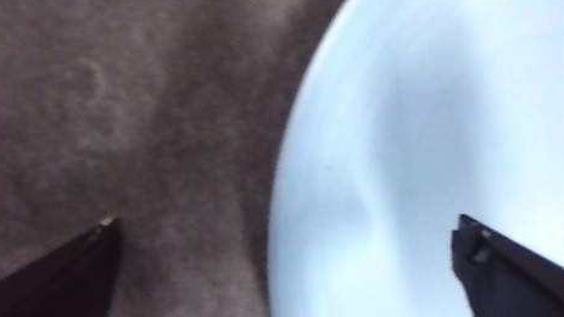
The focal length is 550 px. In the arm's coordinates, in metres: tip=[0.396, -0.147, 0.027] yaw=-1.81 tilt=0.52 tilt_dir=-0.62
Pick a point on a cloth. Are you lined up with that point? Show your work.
Cloth: at (115, 0)
Going straight down, the gripper lands at: (285, 235)
Gap right in the image ≈ -0.043 m
Gap up in the image ≈ 0.059 m
Image right, in the arm's axes = (cos(yaw), sin(yaw)) = (cos(-1.81), sin(-1.81)) = (-0.237, -0.972)
Image up, in the arm's axes = (-sin(yaw), cos(yaw)) = (0.972, -0.237)
Move = gap right × image right + gap up × image up = -0.043 × (-0.237, -0.972) + 0.059 × (0.972, -0.237) = (0.068, 0.028) m
Target = tip + move = (0.396, -0.147) + (0.068, 0.028) = (0.464, -0.119) m
Length of the move = √(0.068² + 0.028²) = 0.074 m
Lined up (within 0.02 m)? 0.074 ≥ 0.02, so no
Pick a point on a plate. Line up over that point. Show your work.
Plate: at (486, 81)
Going straight down, the gripper lands at: (285, 235)
Gap right in the image ≈ 0.060 m
Gap up in the image ≈ 0.041 m
Image right, in the arm's axes = (cos(yaw), sin(yaw)) = (cos(-1.81), sin(-1.81)) = (-0.237, -0.972)
Image up, in the arm's axes = (-sin(yaw), cos(yaw)) = (0.972, -0.237)
Move = gap right × image right + gap up × image up = 0.060 × (-0.237, -0.972) + 0.041 × (0.972, -0.237) = (0.026, -0.068) m
Target = tip + move = (0.396, -0.147) + (0.026, -0.068) = (0.422, -0.215) m
Length of the move = √(0.026² + (-0.068)²) = 0.073 m
Already lined up (within 0.02 m)? 0.073 ≥ 0.02, so no
